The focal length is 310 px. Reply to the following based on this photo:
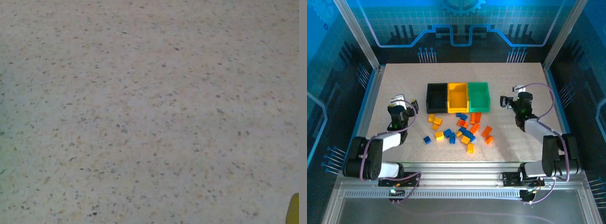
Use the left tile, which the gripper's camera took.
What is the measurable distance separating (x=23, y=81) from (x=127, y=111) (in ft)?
0.33

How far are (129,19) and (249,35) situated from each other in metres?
0.13

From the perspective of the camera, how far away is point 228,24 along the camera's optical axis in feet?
1.10

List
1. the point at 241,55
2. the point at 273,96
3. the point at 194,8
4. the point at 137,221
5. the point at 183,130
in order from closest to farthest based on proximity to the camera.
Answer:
1. the point at 137,221
2. the point at 183,130
3. the point at 273,96
4. the point at 241,55
5. the point at 194,8

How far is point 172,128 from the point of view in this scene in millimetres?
258

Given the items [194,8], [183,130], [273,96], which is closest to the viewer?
[183,130]

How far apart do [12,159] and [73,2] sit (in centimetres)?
19.6

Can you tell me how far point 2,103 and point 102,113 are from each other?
8.9 centimetres

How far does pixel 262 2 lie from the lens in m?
0.36

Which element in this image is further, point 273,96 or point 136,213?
point 273,96

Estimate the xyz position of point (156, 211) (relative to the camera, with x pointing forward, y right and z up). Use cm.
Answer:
(21.9, 0.5, -7.0)

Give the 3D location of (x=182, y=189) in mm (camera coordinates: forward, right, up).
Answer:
(229, 24, -56)

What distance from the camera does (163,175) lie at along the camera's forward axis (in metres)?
0.23

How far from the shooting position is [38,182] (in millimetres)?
225

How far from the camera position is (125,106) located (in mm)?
267

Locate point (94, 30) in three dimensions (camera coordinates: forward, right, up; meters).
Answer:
(0.318, -0.058, 0.087)

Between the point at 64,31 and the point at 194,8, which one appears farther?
the point at 194,8

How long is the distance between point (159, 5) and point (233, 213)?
0.23m

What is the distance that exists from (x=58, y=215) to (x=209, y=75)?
0.584ft

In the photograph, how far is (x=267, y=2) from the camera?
1.175 ft

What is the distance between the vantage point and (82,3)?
0.34 m

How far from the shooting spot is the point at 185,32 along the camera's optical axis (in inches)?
12.72

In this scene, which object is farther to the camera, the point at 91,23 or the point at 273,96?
the point at 91,23
